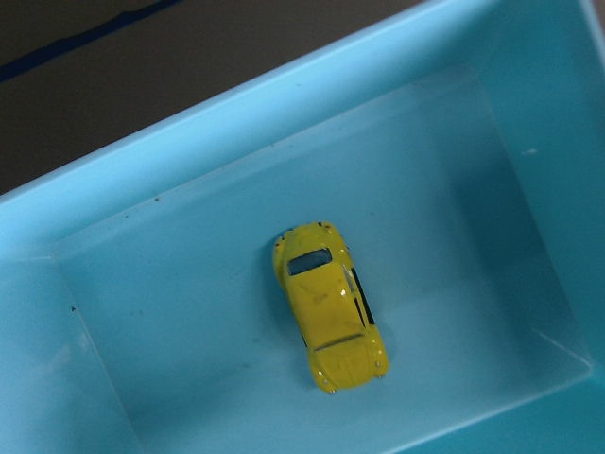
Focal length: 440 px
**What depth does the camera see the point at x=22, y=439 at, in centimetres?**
22.2 centimetres

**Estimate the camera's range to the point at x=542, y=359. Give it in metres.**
0.280 metres

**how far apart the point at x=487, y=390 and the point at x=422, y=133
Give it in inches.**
6.7 inches

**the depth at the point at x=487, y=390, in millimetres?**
283 millimetres

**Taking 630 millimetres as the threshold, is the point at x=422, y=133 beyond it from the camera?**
no

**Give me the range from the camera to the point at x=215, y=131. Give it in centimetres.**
21.4 centimetres

